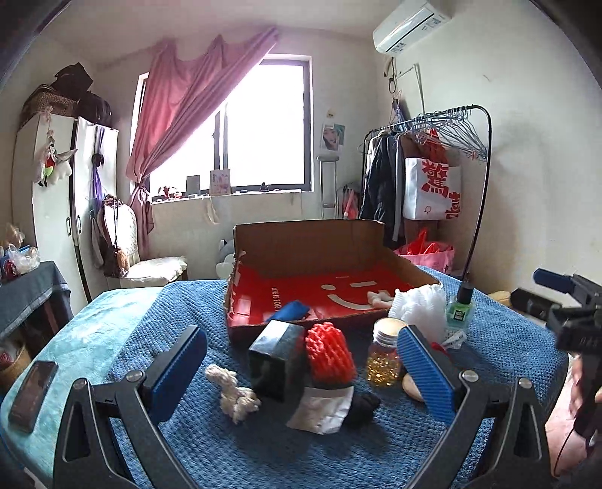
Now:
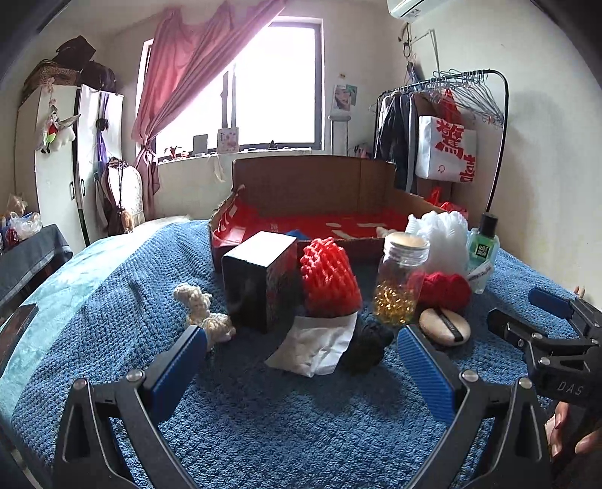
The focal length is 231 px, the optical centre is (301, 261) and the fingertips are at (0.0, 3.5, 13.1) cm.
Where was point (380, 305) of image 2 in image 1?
[371, 374]
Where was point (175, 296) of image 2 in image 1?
[207, 377]
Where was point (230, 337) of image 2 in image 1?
[257, 408]
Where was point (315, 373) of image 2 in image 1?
[325, 432]
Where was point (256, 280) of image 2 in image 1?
[271, 361]
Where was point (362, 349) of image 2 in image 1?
[357, 414]
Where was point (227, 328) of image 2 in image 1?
[254, 402]
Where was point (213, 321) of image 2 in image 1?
[244, 398]
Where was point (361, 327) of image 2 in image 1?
[356, 399]
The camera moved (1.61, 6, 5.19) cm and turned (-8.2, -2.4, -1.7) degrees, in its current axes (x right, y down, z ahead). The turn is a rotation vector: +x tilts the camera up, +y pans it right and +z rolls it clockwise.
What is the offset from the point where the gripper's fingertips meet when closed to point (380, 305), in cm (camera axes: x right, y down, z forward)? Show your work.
In image 1: (371, 374)
Lens distortion: too large to triangulate
Depth ≈ 20.5 cm
Right of the camera ≈ 7.4 cm
Down from the camera ≈ 4.2 cm
From the fingertips = (right, down, depth) - fingertips = (7.4, 4.2, 20.5) - (0.0, 3.5, 13.1) = (7.4, 0.7, 7.4) cm
Would closing now pinch that exact spot? no
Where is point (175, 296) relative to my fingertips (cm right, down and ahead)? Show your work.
In image 1: (207, 377)
Lens distortion: large, but it has little effect on this depth
Corrected for the turn = (207, 377) rotated by (8.2, 2.4, 1.7) degrees = (220, 334)
Parallax in x = 220 - 175 = 45 px
Pixels from centre = 220 - 301 = -81 px
Depth = (focal length × move right - pixels from centre × move ahead) / parallax = (231 × 1.61 - (-81) × 5.19) / 45 = (371.91 - (-420.39)) / 45 = 792.3 / 45 = 17.6 cm
Right of the camera ≈ -10.9 cm
Down from the camera ≈ 3.0 cm
From the fingertips = (right, down, depth) - fingertips = (-10.9, 3.0, 17.6) - (0.0, 3.5, 13.1) = (-10.9, -0.5, 4.5) cm
Would closing now pinch that exact spot? no
